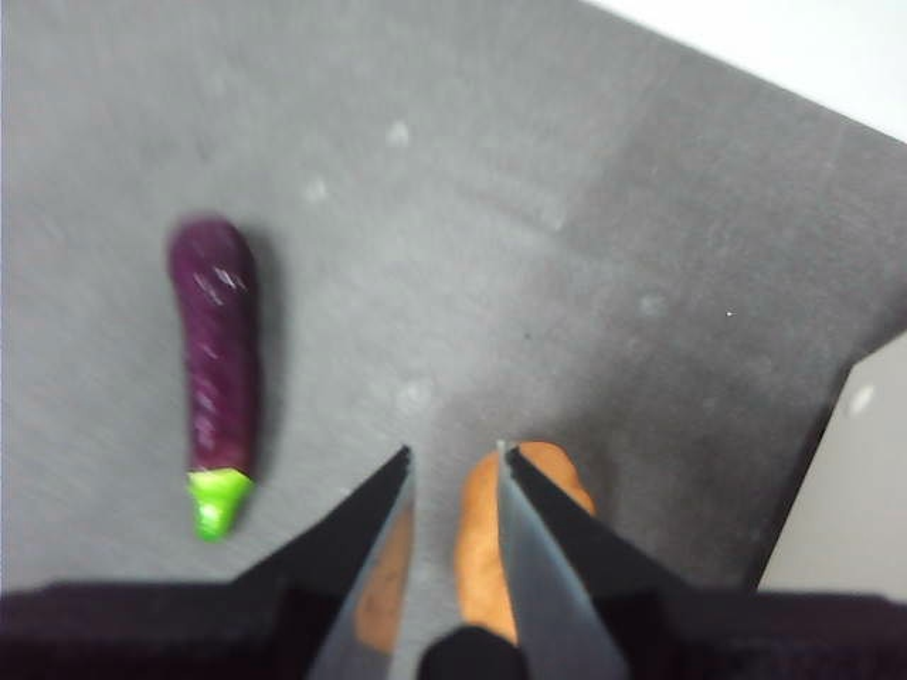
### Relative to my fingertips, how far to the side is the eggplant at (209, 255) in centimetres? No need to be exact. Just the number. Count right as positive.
-13

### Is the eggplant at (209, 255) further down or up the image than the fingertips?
up

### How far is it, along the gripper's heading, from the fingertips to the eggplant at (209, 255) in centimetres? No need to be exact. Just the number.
21

